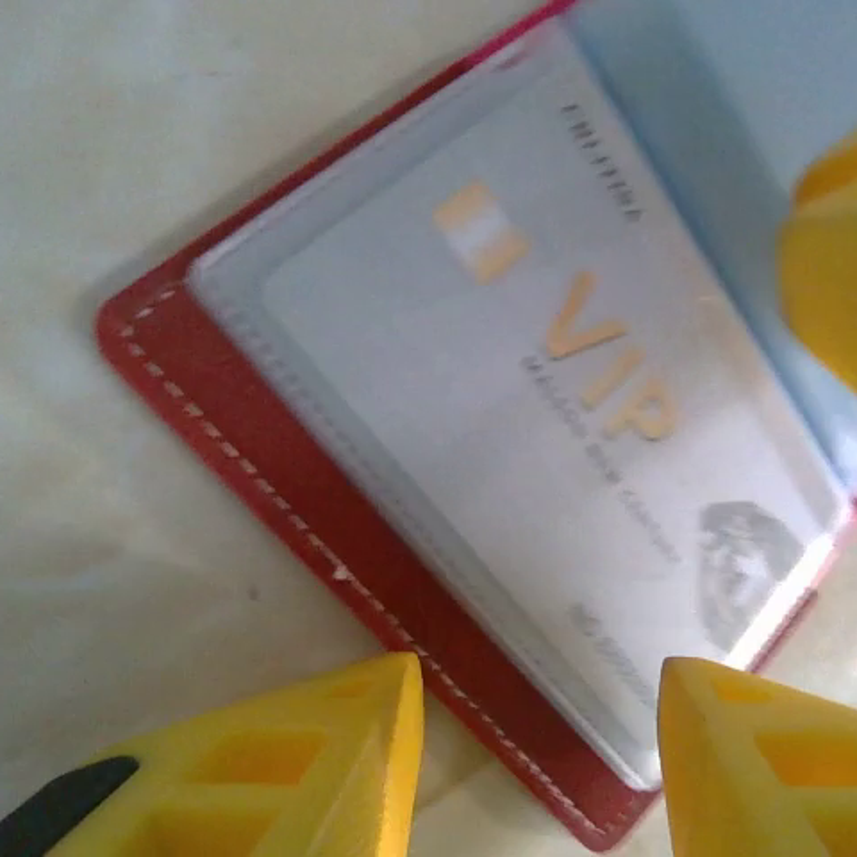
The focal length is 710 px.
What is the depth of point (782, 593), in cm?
11.7
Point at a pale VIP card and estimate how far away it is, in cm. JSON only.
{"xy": [484, 304], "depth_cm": 8.9}
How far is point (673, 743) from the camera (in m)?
0.087
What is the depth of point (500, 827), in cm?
10.2
